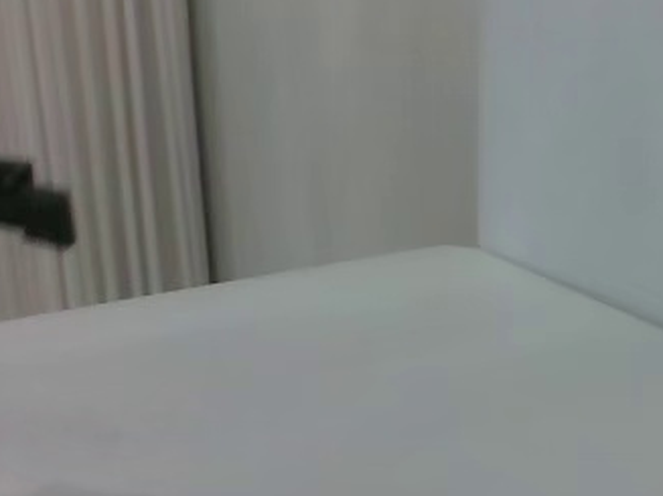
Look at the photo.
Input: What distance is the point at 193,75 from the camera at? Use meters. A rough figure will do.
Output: 2.10
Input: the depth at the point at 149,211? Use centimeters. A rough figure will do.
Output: 212
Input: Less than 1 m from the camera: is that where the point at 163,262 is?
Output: No
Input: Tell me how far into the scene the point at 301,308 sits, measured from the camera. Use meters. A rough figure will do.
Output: 0.79
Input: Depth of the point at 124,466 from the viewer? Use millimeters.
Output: 572
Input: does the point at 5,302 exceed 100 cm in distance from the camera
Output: Yes
